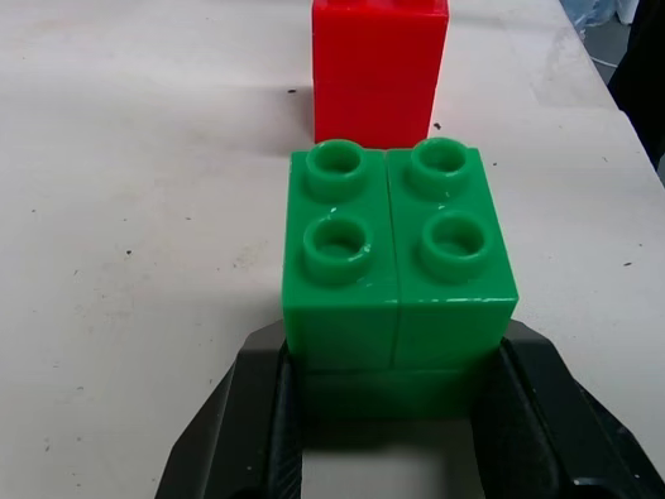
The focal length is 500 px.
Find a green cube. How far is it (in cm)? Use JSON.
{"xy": [340, 281], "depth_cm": 7.2}
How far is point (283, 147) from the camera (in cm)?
15.0
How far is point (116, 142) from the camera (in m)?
0.151
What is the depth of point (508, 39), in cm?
19.1
